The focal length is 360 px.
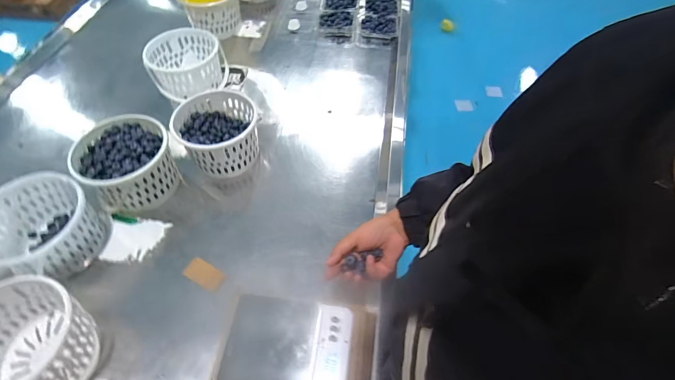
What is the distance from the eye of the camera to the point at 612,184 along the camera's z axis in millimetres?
264

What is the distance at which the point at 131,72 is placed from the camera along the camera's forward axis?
1.200 metres

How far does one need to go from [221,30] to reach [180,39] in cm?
18.4

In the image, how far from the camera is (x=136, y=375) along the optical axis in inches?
22.50

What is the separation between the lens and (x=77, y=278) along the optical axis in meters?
0.679

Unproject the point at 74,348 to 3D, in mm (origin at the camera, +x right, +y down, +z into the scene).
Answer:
(-384, 231, 521)

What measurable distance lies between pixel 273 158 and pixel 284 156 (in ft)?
0.103

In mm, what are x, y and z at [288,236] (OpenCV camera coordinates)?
(-102, 97, 742)

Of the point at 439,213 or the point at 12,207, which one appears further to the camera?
the point at 12,207

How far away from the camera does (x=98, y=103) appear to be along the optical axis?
1.128 meters

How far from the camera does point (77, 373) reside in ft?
1.813

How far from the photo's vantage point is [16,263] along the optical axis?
57.0 centimetres

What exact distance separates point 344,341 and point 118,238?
501mm

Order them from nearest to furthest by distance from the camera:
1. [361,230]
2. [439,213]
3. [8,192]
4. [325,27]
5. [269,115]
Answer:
[439,213]
[361,230]
[8,192]
[269,115]
[325,27]

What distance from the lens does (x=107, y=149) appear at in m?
0.694

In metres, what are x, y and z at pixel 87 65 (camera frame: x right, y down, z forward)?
(-0.796, -0.395, 1.135)

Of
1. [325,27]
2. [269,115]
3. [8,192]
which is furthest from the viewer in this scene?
[325,27]

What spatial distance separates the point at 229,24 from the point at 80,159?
0.671 metres

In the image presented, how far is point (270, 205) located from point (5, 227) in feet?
1.611

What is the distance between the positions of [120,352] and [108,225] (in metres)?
0.257

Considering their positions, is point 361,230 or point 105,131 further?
point 105,131

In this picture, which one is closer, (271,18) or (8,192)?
(8,192)

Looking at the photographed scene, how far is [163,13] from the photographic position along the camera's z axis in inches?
55.79
